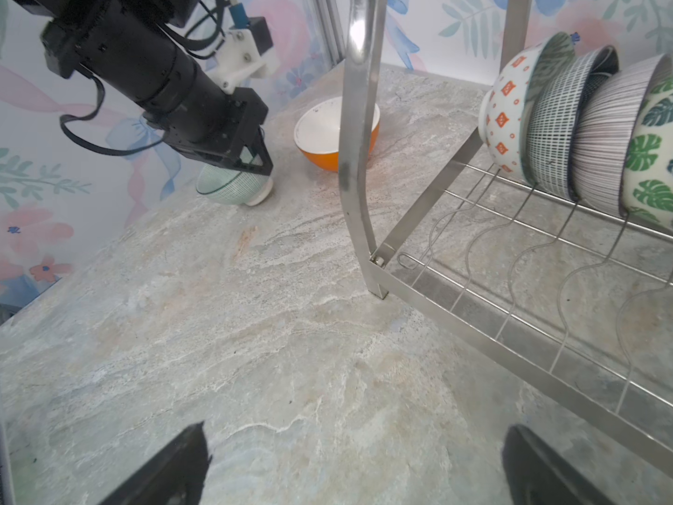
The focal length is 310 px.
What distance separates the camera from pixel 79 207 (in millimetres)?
520

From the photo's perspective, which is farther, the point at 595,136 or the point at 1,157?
the point at 1,157

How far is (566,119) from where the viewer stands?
22.5 centimetres

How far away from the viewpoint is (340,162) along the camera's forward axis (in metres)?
0.215

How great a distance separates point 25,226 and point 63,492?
369 mm

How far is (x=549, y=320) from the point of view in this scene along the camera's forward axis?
0.257 metres

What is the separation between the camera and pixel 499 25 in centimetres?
44.0

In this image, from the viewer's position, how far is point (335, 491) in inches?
9.13

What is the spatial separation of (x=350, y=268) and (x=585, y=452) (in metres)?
0.242

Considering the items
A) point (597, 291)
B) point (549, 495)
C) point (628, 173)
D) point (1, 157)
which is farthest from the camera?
point (1, 157)

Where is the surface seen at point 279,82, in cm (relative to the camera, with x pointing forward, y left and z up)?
(66.0, 11.4, 32.3)

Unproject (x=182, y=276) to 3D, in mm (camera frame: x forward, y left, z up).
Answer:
(412, 194, -29)

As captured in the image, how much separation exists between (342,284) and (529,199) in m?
0.224

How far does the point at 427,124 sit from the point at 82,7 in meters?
0.382

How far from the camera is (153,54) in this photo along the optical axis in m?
0.247

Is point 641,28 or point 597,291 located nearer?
point 597,291

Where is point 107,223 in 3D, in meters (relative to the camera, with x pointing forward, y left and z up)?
(0.556, 0.382, 0.044)

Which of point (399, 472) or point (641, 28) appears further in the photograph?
point (641, 28)

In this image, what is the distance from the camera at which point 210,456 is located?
8.3cm

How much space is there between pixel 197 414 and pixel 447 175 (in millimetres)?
322

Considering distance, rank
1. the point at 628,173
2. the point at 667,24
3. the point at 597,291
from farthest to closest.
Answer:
the point at 667,24, the point at 597,291, the point at 628,173

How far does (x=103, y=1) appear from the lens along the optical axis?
0.732 feet

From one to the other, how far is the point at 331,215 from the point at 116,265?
1.024 feet
